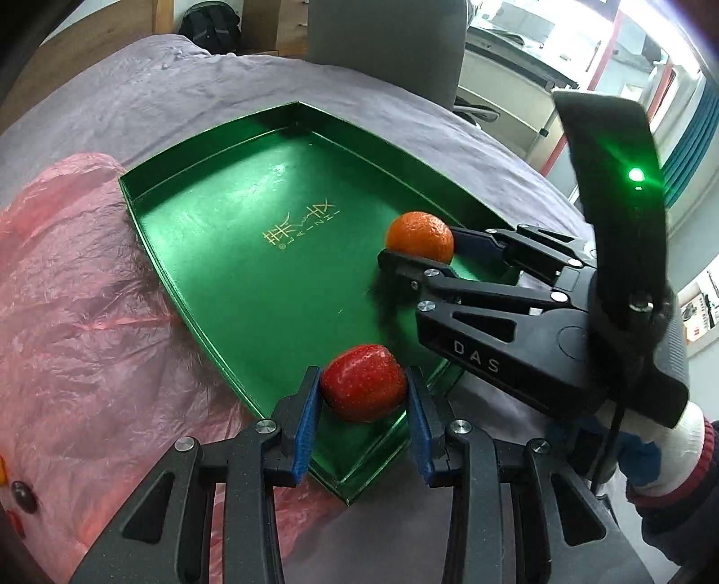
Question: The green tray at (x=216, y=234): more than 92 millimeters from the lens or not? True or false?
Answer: True.

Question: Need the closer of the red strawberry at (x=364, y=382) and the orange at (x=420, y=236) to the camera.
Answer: The red strawberry.

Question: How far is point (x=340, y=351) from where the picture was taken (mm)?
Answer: ~153 millimeters.

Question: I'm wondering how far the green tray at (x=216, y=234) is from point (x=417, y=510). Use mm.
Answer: ~218 millimeters.

